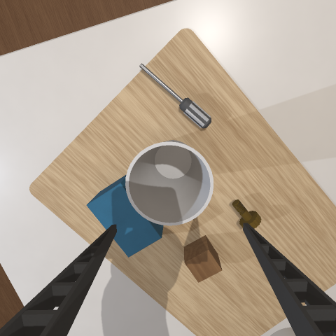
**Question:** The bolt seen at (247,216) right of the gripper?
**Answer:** yes

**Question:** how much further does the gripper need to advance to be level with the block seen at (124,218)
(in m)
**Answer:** About 0.120 meters along the axis.

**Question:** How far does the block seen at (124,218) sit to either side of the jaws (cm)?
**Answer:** About 6.6 centimeters to the left.

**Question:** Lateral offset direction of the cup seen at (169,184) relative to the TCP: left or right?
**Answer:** Pretty sure it's left.

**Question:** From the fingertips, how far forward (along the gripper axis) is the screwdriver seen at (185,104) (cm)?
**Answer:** Around 14.8 centimeters to go.

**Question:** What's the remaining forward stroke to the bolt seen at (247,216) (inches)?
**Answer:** Close to 5.8 inches.

